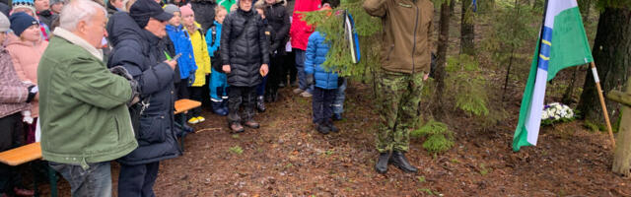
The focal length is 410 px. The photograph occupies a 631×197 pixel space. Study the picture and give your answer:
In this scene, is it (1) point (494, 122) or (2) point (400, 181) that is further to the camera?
(1) point (494, 122)

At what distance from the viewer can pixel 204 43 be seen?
688 cm

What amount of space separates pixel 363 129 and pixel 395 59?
7.50ft

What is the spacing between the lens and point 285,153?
5801mm

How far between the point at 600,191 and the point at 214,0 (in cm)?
709

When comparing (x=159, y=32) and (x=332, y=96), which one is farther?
(x=332, y=96)

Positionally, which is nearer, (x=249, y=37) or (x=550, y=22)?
(x=550, y=22)

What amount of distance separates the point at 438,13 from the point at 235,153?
190 inches

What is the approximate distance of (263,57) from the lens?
21.4 ft

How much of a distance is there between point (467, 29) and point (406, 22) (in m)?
3.50

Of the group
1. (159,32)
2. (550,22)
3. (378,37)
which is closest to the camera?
(159,32)

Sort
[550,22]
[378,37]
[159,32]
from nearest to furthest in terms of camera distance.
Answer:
[159,32]
[550,22]
[378,37]

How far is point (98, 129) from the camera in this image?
287 cm

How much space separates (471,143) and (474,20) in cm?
180

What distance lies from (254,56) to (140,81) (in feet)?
11.1

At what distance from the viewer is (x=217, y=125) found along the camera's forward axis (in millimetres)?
6922

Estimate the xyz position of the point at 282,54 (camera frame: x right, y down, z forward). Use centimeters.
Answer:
(-67, -89, 832)

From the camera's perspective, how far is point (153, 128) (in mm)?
3350

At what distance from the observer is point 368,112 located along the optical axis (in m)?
7.56

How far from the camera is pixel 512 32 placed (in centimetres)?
618

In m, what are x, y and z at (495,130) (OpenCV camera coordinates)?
(2.82, 0.50, 6.41)

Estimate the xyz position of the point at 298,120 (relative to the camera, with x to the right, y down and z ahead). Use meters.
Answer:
(-0.30, 0.39, 7.17)

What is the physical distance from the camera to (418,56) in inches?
187
